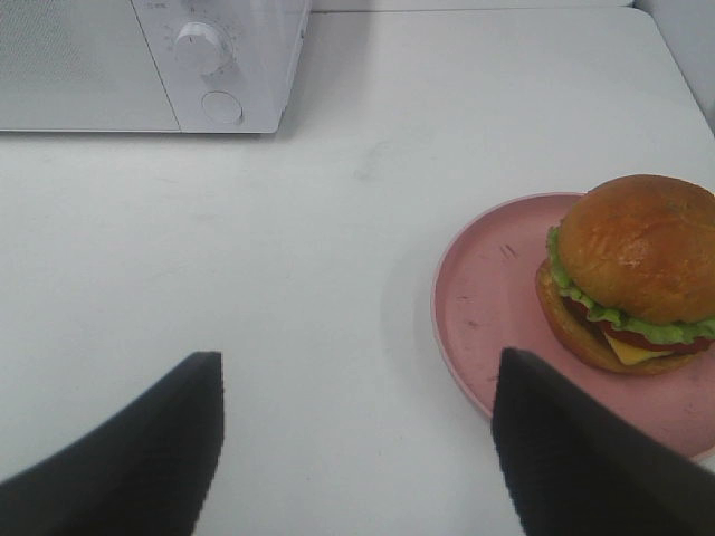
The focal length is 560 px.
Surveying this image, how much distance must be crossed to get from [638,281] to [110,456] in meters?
0.29

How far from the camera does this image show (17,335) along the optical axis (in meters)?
0.40

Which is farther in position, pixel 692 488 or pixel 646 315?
pixel 646 315

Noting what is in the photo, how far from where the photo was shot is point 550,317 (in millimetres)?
375

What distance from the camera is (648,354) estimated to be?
1.045ft

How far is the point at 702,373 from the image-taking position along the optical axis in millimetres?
358

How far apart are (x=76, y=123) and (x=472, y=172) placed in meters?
0.36

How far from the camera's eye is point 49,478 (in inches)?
2.80

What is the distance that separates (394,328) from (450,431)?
0.08m

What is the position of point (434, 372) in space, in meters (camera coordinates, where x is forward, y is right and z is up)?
(0.368, 0.050, -0.083)

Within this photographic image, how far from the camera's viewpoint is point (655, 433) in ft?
1.10

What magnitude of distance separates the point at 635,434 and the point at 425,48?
23.02 inches

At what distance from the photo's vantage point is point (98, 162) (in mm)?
522

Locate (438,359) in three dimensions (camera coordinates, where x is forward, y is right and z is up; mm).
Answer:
(373, 54, -75)

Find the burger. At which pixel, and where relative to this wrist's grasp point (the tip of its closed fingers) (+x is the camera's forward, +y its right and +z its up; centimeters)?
(637,262), offset (18.6, 15.2, 2.2)

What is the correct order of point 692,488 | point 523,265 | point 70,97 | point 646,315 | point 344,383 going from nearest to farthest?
1. point 692,488
2. point 646,315
3. point 344,383
4. point 523,265
5. point 70,97

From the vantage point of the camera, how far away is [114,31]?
443 millimetres

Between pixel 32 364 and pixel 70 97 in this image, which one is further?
pixel 70 97

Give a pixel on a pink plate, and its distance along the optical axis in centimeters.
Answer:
[480, 303], 39.9 centimeters
